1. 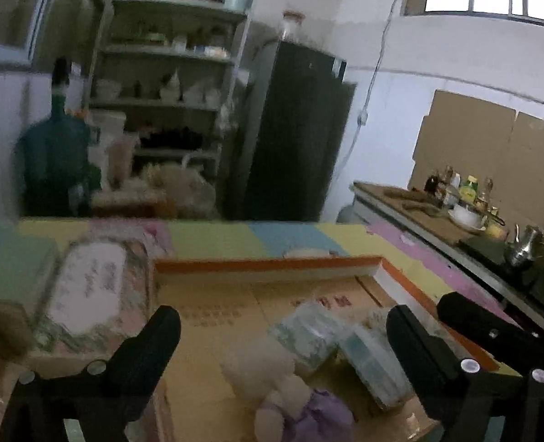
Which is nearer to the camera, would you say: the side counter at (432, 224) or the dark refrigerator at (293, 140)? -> The side counter
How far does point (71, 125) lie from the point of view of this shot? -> Approximately 68 centimeters
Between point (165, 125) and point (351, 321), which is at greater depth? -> Point (165, 125)
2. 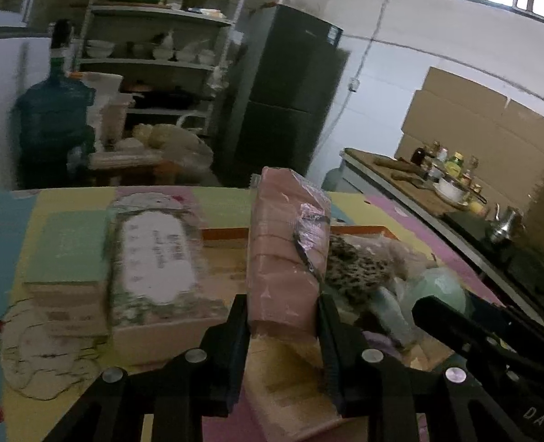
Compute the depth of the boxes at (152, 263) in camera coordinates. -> Approximately 20 centimeters
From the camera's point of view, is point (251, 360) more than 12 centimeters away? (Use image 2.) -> Yes
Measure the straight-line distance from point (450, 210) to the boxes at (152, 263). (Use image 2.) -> Approximately 113 centimeters
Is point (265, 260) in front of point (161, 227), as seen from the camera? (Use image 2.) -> Yes
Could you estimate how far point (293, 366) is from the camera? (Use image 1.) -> Approximately 17 centimeters
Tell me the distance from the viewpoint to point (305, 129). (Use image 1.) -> Approximately 190 centimeters
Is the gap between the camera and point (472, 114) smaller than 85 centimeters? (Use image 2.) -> No
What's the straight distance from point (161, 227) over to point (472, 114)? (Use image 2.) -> Approximately 157 centimeters
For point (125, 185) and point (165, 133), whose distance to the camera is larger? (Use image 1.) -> Point (165, 133)
